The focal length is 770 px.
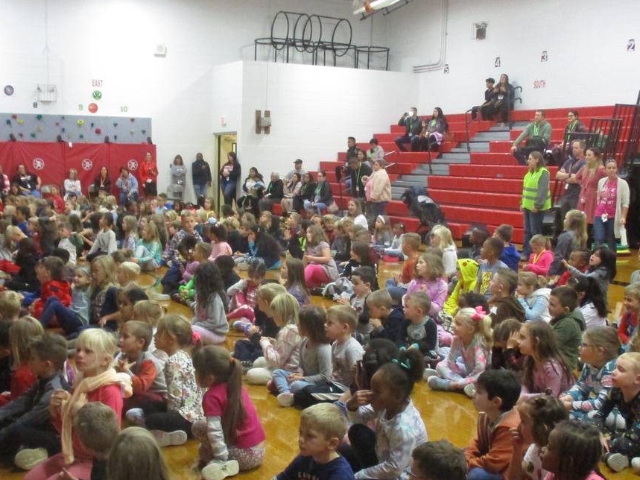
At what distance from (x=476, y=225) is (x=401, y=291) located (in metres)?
5.25

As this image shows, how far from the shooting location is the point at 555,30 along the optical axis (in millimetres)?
17941

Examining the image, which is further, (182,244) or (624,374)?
(182,244)

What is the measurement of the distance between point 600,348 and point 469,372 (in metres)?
1.41

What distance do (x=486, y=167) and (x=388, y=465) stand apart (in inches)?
518

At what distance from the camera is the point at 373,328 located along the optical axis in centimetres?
686

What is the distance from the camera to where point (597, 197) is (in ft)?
37.9

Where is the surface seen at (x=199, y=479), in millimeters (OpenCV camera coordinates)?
(-677, 1345, 4216)

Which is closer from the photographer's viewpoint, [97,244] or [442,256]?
[442,256]

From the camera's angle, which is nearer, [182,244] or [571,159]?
[182,244]

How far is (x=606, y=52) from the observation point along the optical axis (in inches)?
662

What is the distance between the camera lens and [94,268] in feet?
23.6

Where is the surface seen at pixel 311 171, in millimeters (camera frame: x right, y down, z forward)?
(-249, -1768, 20112)

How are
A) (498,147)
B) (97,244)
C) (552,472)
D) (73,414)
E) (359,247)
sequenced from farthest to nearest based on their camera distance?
(498,147)
(97,244)
(359,247)
(73,414)
(552,472)

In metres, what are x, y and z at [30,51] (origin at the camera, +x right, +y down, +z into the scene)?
(-6.99, -4.53, 18.43)

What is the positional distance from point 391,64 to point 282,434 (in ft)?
62.4

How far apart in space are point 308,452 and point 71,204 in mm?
13351

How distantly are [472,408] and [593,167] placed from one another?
7.11m

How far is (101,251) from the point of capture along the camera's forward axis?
10.5 meters

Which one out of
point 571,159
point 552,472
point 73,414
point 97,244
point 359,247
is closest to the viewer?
point 552,472

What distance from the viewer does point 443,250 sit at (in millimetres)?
8913

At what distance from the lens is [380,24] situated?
2286cm

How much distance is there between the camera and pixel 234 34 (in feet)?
69.0
